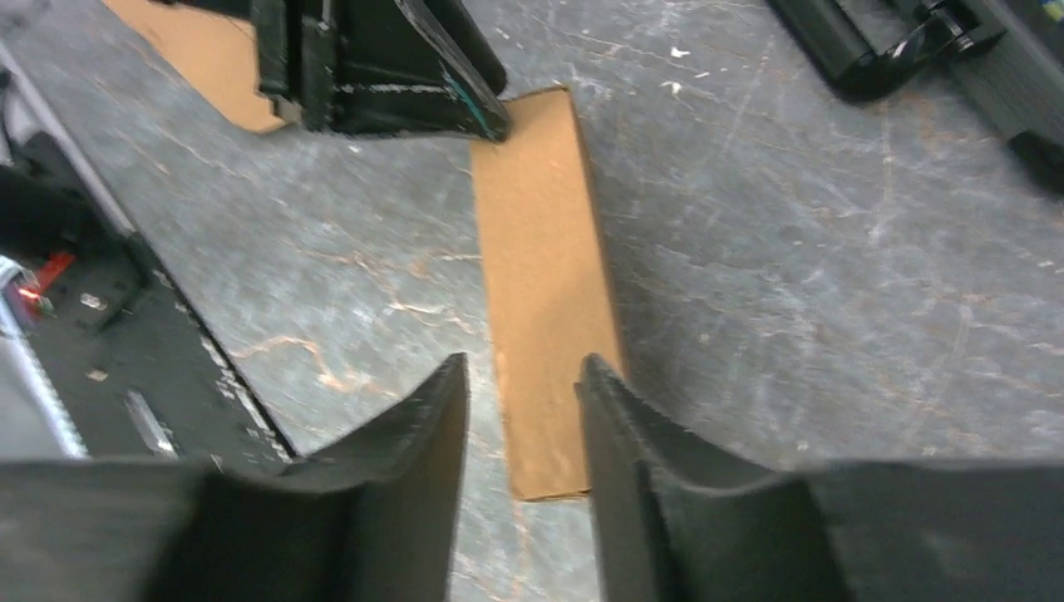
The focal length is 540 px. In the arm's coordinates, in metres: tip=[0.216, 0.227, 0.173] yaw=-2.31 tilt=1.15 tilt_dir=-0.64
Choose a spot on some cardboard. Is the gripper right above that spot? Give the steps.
Cardboard: at (552, 312)
Going straight down, the gripper lands at: (563, 387)
Gap right in the image ≈ -0.004 m
Gap up in the image ≈ 0.031 m
Image right, in the arm's axes = (cos(yaw), sin(yaw)) = (cos(-2.31), sin(-2.31)) = (-0.674, -0.739)
Image up, in the arm's axes = (-sin(yaw), cos(yaw)) = (0.739, -0.674)
Move = gap right × image right + gap up × image up = -0.004 × (-0.674, -0.739) + 0.031 × (0.739, -0.674) = (0.026, -0.018) m
New position = tip + move = (0.216, 0.227) + (0.026, -0.018) = (0.242, 0.209) m
Distance to move = √(0.026² + (-0.018)²) = 0.032 m
Lined up (within 0.02 m)? 0.032 ≥ 0.02, so no
